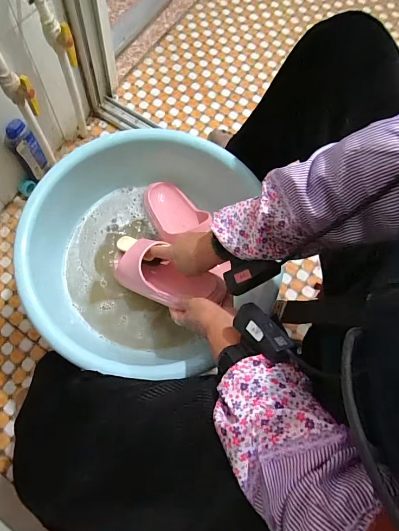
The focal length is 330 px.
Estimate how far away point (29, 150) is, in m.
0.79
